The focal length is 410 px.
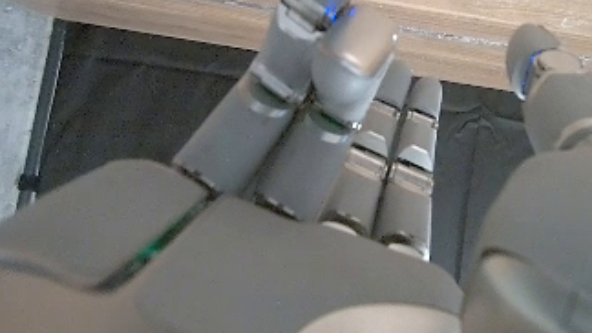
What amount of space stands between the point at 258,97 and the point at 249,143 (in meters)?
0.01

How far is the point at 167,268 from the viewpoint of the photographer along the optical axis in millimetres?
66

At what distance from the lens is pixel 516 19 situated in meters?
0.37

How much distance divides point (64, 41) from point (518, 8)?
2.558ft

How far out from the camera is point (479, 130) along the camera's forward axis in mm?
703

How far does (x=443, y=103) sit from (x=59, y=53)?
2.296ft

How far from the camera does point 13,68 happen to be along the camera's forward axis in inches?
30.06

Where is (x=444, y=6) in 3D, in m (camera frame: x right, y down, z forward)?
(0.149, -0.148, 0.379)

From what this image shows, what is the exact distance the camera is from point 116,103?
2.632ft

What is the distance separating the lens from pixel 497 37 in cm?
43.0

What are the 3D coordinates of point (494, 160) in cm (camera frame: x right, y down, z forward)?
(36.7, -1.0, 70.3)

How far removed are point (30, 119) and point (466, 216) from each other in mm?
796

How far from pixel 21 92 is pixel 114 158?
0.17m

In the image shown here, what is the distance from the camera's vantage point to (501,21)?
38.0cm

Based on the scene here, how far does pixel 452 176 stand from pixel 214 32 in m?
0.46

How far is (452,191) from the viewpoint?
717 mm

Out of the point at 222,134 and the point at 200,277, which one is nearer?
the point at 200,277

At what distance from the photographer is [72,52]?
2.676 ft

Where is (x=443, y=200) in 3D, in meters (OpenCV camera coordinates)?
(0.271, 0.058, 0.720)
